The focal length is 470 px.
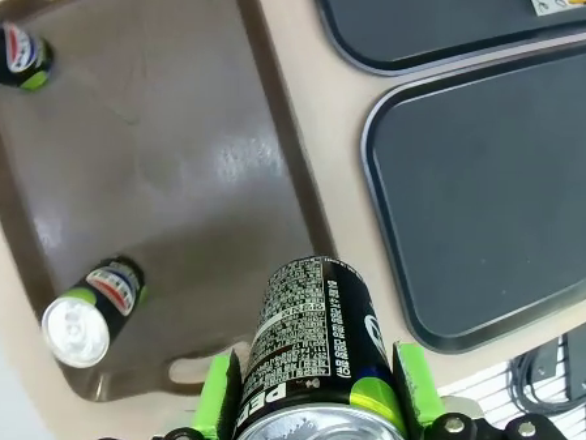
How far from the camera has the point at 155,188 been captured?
0.402m

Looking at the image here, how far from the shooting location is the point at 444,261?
1.419ft

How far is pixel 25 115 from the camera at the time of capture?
1.254 ft

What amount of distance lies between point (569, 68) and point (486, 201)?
169 millimetres

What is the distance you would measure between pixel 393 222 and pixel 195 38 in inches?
9.47

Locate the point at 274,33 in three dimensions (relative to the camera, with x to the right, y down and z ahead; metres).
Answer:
(-0.017, -0.162, 0.388)

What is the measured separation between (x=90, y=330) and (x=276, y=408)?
0.236 m

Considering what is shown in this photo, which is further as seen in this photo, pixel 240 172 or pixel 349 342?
pixel 240 172

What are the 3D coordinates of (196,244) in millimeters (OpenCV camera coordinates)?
(-86, 22, 413)

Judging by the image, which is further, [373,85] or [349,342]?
[373,85]

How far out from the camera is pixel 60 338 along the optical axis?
0.301 metres

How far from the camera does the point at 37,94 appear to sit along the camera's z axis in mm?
380

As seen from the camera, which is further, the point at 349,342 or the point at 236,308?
the point at 236,308

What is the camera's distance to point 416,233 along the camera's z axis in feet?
1.396

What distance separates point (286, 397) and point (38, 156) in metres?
0.376

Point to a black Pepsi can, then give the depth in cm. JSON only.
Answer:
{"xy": [313, 358], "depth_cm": 12.8}

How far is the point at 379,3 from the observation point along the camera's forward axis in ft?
1.267

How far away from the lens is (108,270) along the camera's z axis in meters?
0.363
